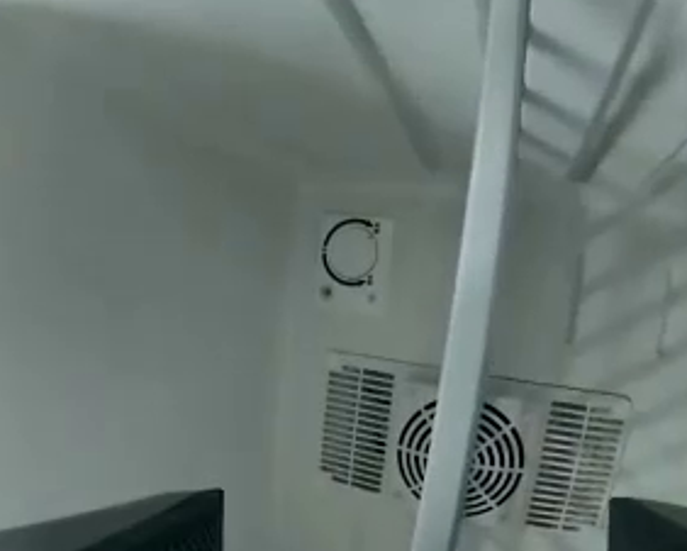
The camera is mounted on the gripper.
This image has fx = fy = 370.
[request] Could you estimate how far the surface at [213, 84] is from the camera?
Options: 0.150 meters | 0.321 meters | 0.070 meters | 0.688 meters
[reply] 0.150 meters
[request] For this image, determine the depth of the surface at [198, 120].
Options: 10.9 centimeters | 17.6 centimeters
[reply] 17.6 centimeters
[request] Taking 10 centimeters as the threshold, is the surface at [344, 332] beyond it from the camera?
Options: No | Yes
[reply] Yes
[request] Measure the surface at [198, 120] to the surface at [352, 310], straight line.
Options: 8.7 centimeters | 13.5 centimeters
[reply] 13.5 centimeters
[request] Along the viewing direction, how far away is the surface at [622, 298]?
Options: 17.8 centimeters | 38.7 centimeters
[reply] 17.8 centimeters
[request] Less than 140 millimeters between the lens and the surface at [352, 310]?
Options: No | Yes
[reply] No
